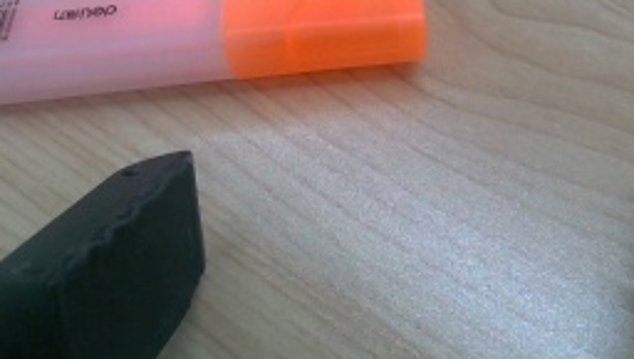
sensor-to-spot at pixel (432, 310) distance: 9.5 cm
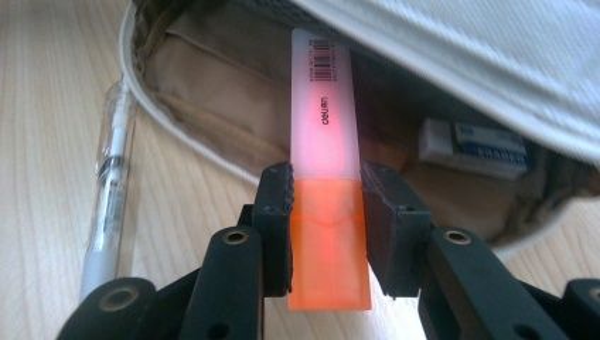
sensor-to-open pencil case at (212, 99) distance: 15.5 cm
